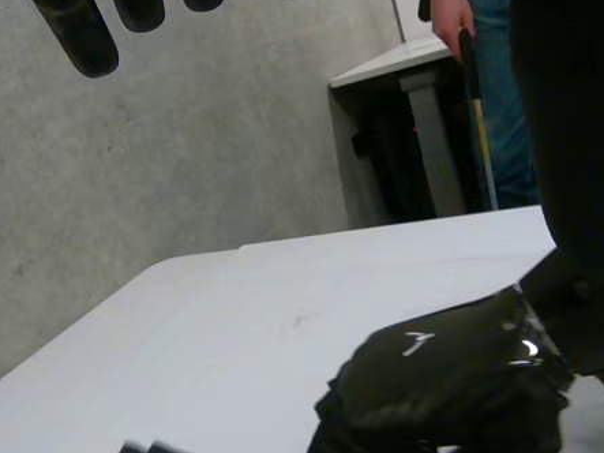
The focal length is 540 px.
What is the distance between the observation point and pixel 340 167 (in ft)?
5.64

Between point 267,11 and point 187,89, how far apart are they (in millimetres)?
472

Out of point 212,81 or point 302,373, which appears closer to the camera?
point 302,373

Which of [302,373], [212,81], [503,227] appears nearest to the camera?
[302,373]

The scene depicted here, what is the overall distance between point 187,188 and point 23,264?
0.38 metres

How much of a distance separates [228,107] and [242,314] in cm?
68.9

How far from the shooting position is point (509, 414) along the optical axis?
0.22 meters

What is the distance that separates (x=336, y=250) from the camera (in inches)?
28.29

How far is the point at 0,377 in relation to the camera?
0.68 m

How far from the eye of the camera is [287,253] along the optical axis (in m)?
0.77

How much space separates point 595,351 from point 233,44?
3.823 ft

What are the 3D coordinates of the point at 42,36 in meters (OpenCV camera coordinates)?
(-0.388, -0.285, 0.784)

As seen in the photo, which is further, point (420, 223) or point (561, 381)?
point (420, 223)

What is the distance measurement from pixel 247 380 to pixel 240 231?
0.70 meters

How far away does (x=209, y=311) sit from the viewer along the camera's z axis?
2.170 ft

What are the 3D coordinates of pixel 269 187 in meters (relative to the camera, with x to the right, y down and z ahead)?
(-0.080, -0.096, 1.316)

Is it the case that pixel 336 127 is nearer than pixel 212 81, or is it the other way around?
pixel 212 81

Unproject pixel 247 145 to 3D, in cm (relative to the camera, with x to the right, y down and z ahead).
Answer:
(-12.7, -19.1, 124.9)

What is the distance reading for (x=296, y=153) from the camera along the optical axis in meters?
1.46

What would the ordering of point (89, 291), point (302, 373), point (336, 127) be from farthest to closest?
point (336, 127) → point (89, 291) → point (302, 373)

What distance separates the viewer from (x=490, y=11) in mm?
998

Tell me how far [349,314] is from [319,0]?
4.786ft

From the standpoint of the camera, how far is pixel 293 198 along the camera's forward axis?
1418mm
